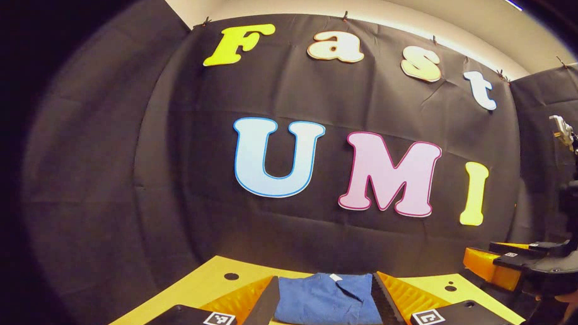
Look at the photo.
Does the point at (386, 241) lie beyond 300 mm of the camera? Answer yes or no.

yes

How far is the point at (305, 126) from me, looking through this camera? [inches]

26.8 in

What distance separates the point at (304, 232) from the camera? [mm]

661 mm

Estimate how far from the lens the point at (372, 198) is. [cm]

62.6 cm

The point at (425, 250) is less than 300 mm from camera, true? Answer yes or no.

no

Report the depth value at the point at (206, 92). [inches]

29.3 in

